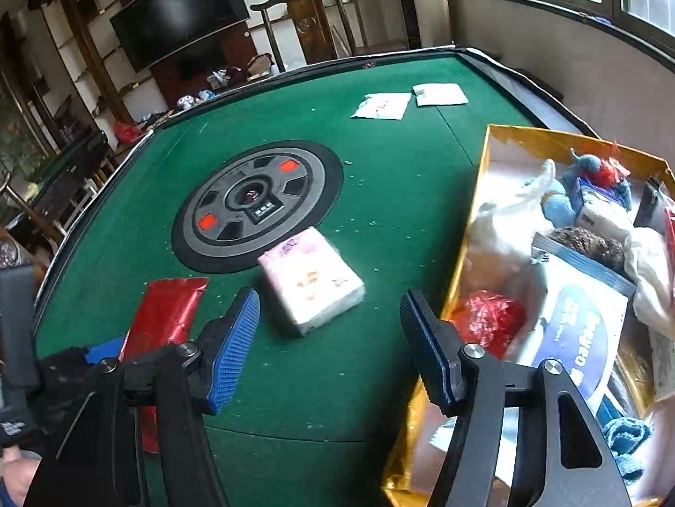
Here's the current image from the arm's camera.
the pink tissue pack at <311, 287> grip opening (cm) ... 6
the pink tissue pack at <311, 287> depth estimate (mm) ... 201
